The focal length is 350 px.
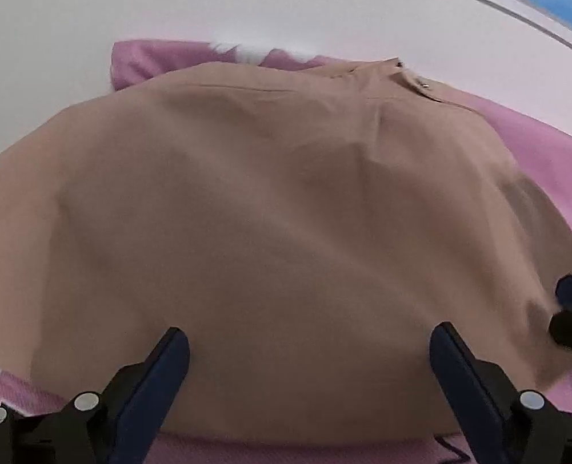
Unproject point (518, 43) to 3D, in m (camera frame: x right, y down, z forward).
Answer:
(0.218, -0.182, 0.243)

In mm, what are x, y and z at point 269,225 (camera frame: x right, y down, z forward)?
(-7, -3, 146)

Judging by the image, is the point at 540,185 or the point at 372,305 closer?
the point at 372,305

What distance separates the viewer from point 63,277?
0.440ft

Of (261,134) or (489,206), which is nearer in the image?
(489,206)

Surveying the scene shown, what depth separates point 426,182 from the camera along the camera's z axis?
160 millimetres

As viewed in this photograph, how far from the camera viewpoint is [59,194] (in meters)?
0.152

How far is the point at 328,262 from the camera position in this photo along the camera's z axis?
140 mm

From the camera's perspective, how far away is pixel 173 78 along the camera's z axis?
0.223 metres

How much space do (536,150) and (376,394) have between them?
1.119 feet

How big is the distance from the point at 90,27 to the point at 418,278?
0.371 metres

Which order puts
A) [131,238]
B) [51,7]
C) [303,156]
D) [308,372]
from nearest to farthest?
[308,372] → [131,238] → [303,156] → [51,7]

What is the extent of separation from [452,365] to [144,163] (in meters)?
0.158

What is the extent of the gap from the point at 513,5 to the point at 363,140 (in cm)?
22.8

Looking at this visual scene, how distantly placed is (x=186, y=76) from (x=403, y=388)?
0.231 metres

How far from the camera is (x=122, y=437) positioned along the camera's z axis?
0.209 ft

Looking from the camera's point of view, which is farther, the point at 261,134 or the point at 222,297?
the point at 261,134

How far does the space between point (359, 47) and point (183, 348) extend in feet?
0.937

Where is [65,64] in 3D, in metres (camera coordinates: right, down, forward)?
(-0.251, -0.187, 0.304)

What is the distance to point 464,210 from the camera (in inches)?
5.94

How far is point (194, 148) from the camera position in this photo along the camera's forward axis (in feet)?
0.556

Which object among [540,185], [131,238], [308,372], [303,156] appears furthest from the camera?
[540,185]

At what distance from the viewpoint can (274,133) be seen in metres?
0.183
